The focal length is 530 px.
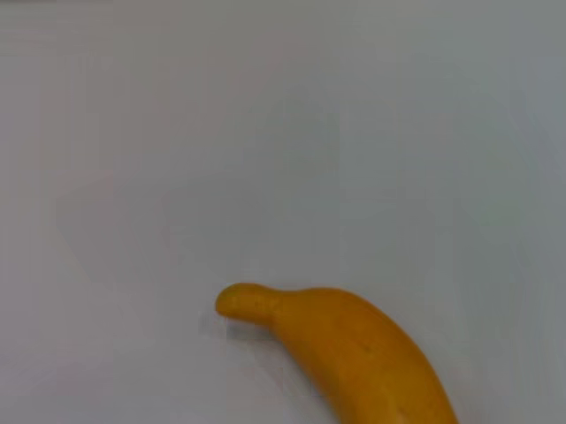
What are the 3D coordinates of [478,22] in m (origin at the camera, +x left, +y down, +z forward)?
(-0.129, -0.130, 0.368)

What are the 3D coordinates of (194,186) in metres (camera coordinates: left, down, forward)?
(0.056, -0.016, 0.318)

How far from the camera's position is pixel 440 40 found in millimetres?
363

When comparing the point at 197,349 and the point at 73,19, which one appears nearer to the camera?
the point at 197,349

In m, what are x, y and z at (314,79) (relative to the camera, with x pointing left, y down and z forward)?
(-0.017, -0.088, 0.352)

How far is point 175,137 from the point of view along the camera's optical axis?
13.11 inches

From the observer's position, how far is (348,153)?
33.2 cm

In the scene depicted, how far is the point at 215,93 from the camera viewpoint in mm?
347

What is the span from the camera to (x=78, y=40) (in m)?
0.363

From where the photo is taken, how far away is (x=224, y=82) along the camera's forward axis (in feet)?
1.150

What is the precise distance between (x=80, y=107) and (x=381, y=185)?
0.637 ft

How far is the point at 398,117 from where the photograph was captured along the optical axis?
34.1 centimetres

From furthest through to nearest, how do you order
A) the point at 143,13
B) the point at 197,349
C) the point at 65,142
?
the point at 143,13, the point at 65,142, the point at 197,349

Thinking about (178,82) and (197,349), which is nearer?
(197,349)

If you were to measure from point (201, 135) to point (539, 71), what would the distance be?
222 mm

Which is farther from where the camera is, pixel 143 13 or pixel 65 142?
pixel 143 13

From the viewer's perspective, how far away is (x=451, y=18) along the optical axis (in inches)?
14.57

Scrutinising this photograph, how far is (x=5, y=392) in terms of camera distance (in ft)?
0.884

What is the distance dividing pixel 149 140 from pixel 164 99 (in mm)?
32

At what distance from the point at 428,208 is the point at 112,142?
7.65 inches

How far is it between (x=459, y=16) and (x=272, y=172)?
0.571 ft

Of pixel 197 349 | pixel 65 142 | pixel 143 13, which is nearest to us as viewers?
pixel 197 349

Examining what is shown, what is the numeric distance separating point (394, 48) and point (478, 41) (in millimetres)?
57
